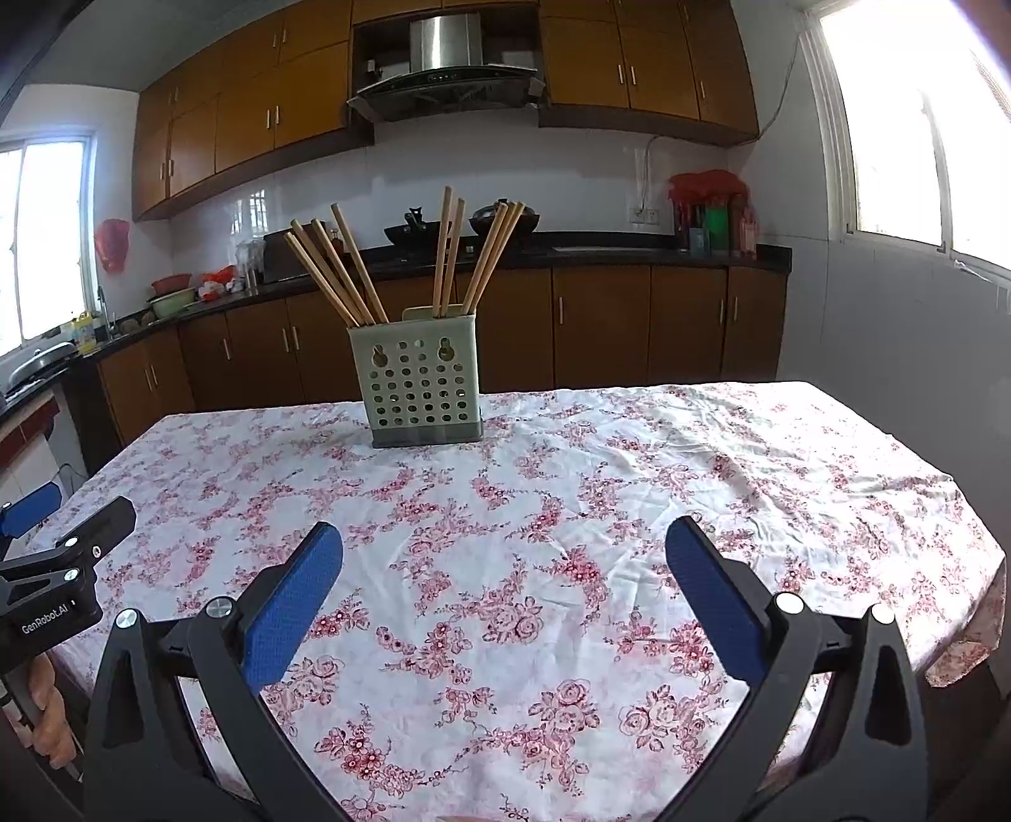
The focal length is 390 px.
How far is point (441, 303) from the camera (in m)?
0.361
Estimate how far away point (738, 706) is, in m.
0.140
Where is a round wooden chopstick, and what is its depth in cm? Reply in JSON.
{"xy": [292, 241], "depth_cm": 29.5}
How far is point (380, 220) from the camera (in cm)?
184.7
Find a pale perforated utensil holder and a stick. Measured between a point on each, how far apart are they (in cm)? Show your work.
Pale perforated utensil holder: at (416, 367), depth ≈ 39.2 cm
Stick: at (363, 315), depth ≈ 36.7 cm
Offset across the image ≈ 7.2 cm
Depth offset = 39.2 - 36.7 = 2.5 cm
Straight-line distance = √(offset across the image² + depth offset²) = √(7.2² + 2.5²) = 7.6 cm
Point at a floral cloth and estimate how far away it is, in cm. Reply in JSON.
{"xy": [507, 652], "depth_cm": 20.0}
